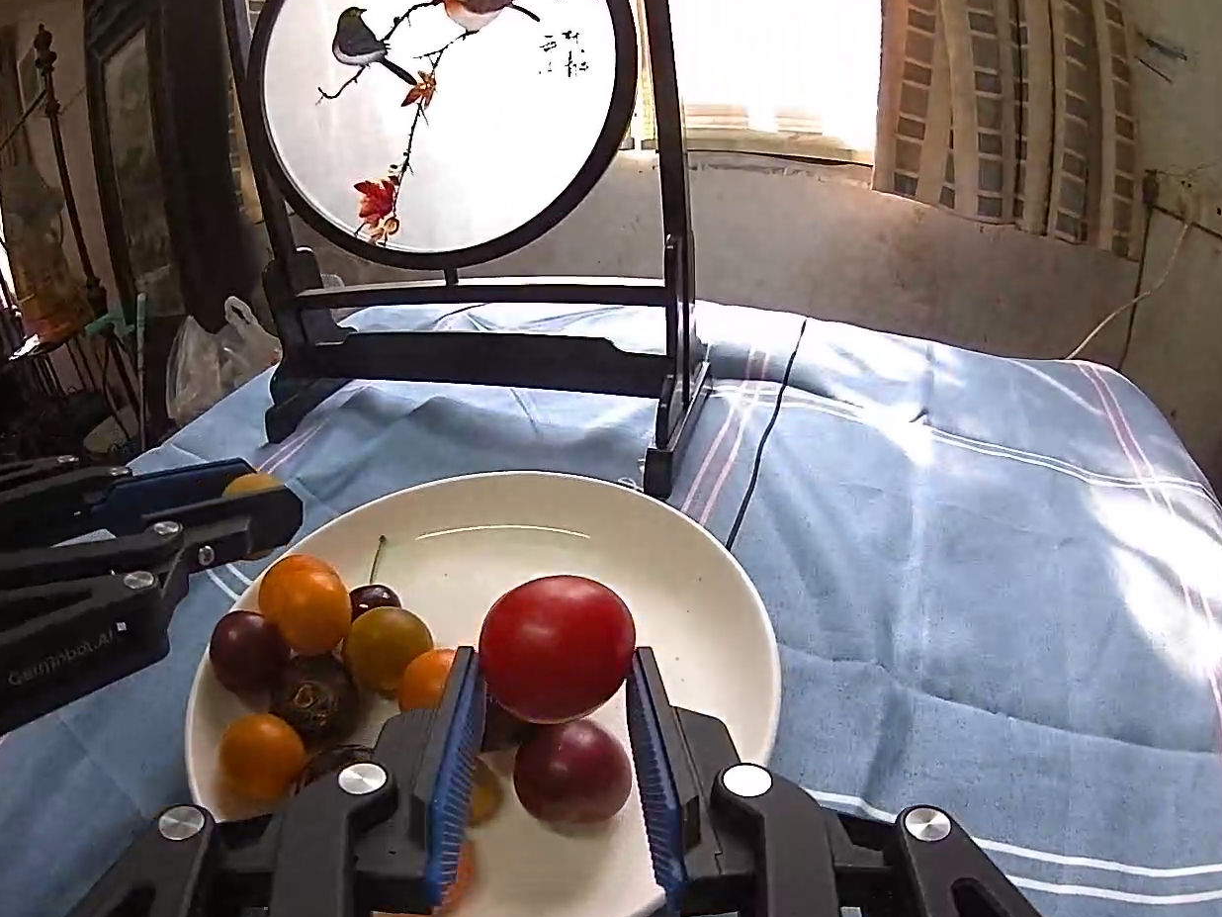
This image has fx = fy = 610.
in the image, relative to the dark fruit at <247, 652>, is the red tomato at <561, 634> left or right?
Right

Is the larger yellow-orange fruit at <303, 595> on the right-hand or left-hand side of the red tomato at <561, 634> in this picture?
Left

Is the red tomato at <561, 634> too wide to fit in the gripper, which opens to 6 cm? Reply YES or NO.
NO

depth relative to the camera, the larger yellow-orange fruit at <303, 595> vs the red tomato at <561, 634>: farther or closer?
Farther

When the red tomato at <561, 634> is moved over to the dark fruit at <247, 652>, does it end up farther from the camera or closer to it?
Farther

